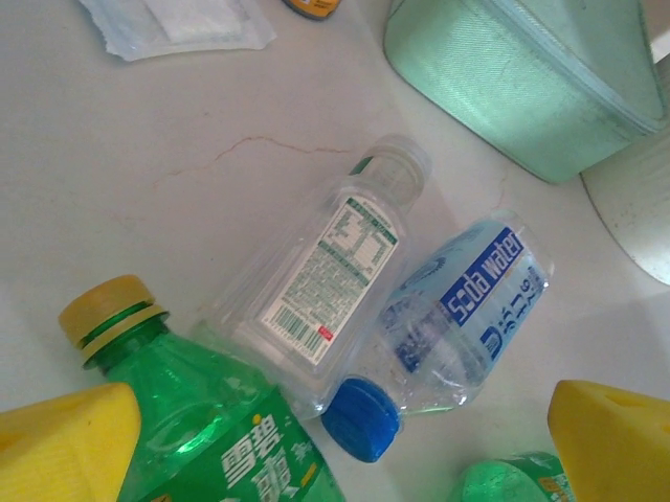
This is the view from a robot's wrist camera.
(1) If the blue-labelled bottle at pixel [445, 328] were picked up and set down right beside the green bottle at pixel [222, 438], would it have moved mostly away from the camera or toward the camera?
Solution: toward the camera
(2) For someone looking through this camera's viewfinder, is the blue-labelled bottle at pixel [445, 328] on their right or left?
Solution: right
(3) Counting sideways only, which of the green bottle at pixel [222, 438] or the blue-labelled bottle at pixel [445, 328] sits farther from the right side of the frame?
Solution: the green bottle
(4) Would a small pan to the right move the green bottle at pixel [222, 438] closer to the edge of the picture?
Solution: yes
